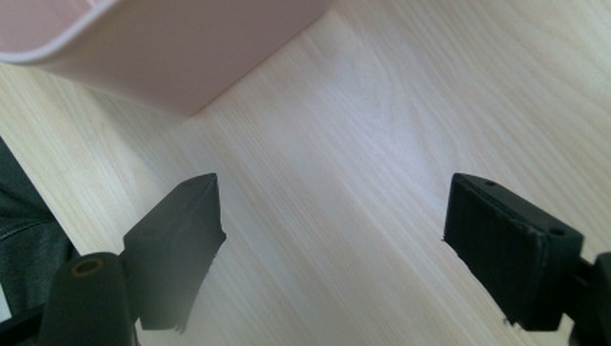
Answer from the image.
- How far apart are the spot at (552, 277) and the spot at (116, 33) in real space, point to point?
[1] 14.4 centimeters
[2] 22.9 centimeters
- [1]
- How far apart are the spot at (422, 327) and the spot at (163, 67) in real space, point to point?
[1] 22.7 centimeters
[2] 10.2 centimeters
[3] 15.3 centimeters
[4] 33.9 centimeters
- [1]
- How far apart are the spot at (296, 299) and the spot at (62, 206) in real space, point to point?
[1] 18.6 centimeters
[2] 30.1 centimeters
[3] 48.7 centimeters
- [1]
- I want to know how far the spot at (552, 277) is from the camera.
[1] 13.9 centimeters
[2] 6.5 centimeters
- [2]
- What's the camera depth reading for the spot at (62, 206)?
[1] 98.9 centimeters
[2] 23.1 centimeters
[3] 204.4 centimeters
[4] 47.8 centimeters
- [2]
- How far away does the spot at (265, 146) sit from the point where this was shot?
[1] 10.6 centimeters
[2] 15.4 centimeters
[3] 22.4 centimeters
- [3]
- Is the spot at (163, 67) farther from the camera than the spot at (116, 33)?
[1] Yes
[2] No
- [1]
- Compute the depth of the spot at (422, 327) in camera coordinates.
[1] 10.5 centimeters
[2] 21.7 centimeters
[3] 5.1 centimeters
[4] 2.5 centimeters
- [2]
